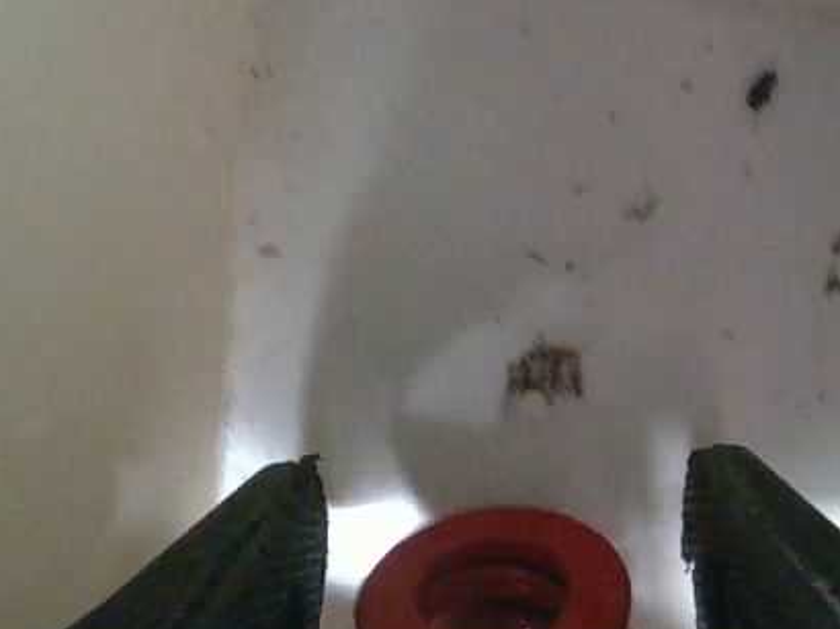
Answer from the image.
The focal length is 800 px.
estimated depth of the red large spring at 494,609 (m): 0.10
